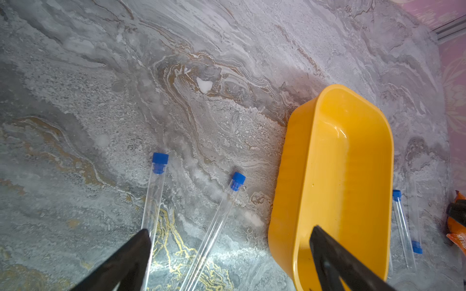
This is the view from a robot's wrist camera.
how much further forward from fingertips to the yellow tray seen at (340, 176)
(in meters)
That'd be 0.168 meters.

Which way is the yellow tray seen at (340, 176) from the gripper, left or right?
Right, no doubt.

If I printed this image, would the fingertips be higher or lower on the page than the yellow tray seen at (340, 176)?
The fingertips are lower in the image.

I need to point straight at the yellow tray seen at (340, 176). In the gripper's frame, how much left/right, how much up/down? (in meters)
Go 0.192 meters right and 0.090 meters down.

